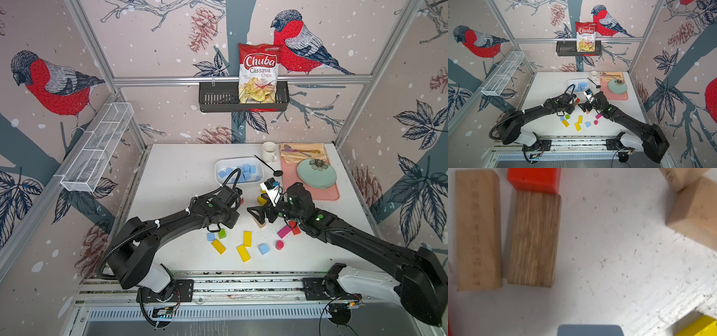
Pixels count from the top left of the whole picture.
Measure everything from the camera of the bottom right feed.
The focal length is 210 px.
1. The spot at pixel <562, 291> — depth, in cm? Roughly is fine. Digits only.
16
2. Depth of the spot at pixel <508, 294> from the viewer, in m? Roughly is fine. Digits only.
0.16
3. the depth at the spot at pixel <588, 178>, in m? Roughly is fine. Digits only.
0.16
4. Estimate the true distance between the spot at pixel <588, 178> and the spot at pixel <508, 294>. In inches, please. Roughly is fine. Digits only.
4
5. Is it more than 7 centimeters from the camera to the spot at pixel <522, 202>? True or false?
true
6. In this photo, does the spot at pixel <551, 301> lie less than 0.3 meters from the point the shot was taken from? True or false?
true
